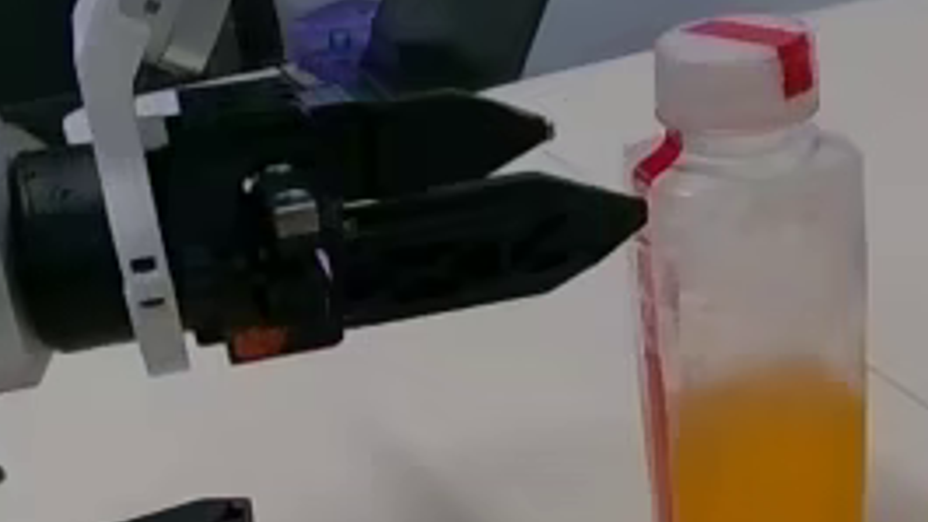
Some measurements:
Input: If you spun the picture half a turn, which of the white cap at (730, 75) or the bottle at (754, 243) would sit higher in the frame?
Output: the bottle
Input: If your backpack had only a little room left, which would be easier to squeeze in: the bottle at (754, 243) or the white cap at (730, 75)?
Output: the white cap
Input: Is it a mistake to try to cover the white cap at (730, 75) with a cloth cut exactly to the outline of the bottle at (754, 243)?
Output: no
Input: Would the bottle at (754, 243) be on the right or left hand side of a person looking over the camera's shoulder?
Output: right
